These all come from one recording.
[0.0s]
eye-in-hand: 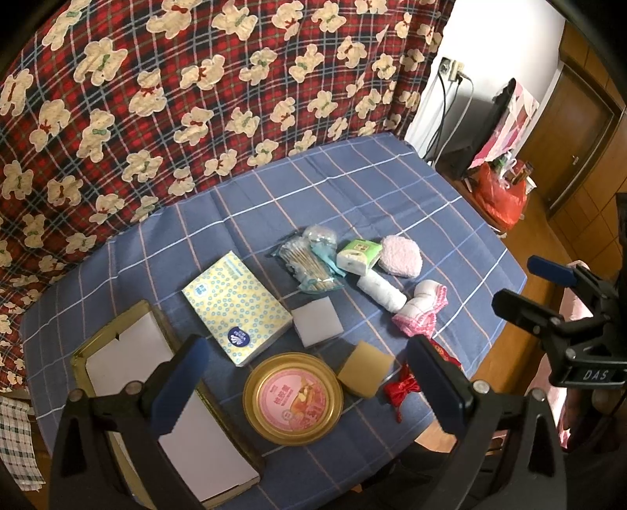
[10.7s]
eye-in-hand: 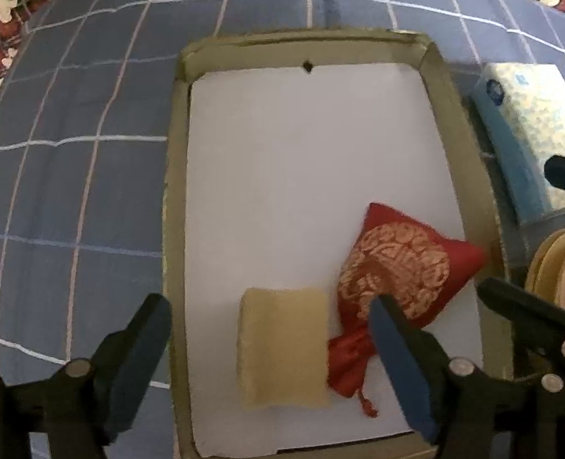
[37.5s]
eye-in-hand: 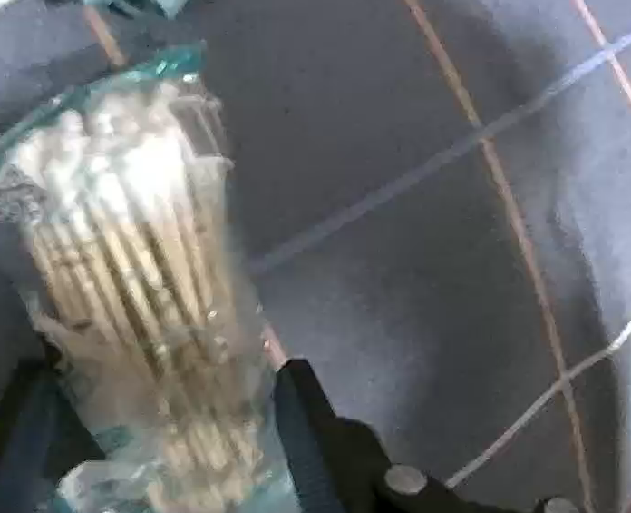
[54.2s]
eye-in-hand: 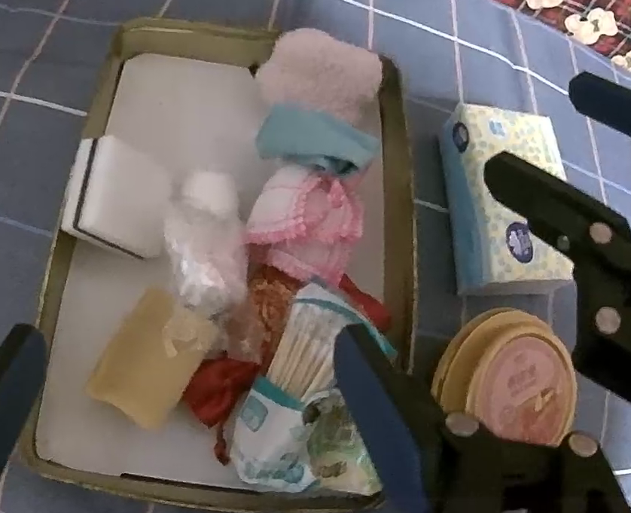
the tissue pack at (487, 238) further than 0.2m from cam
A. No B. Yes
B.
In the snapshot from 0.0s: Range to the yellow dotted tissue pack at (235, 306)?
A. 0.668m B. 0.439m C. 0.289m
C.
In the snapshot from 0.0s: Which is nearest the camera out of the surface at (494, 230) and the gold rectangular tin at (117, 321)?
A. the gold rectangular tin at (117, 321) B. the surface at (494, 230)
A.
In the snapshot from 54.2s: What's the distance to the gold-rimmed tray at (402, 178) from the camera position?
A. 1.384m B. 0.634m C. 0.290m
C.
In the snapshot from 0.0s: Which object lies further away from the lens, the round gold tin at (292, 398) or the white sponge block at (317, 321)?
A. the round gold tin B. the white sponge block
B.
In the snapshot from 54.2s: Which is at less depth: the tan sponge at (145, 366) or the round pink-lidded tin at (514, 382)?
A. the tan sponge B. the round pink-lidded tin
A.
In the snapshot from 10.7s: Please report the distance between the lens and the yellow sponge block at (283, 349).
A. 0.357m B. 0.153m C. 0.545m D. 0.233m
B.
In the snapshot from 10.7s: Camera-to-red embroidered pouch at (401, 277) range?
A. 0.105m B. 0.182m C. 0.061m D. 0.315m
B.
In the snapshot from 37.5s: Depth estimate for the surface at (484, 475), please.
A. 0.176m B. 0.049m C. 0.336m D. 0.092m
A.
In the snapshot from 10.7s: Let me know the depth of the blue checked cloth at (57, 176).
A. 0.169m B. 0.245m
B.
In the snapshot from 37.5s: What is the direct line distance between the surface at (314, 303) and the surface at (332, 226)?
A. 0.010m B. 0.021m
B.
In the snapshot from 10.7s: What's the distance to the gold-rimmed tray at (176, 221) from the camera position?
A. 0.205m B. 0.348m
A.
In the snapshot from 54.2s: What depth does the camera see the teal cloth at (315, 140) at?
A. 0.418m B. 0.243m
B.
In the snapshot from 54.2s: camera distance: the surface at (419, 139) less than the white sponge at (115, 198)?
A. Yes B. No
B.
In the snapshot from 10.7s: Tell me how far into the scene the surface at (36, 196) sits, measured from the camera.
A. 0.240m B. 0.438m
A.
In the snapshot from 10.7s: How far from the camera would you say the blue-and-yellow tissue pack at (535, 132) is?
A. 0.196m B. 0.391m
A.
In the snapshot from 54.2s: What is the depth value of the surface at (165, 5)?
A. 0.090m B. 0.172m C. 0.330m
C.
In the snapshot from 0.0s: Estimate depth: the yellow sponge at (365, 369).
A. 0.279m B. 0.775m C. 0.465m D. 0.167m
A.
